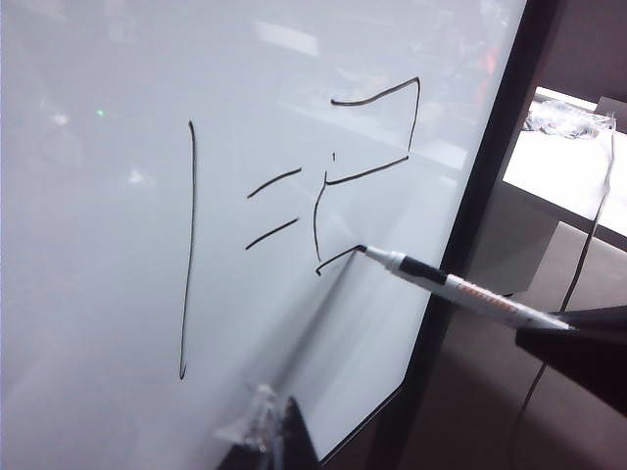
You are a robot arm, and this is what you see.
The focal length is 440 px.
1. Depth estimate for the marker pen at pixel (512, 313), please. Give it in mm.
254 millimeters
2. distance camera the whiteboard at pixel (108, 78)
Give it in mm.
130 millimeters
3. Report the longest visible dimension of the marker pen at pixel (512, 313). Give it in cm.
12.0 centimeters
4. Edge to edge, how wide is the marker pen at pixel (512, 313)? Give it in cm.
1.4 centimeters
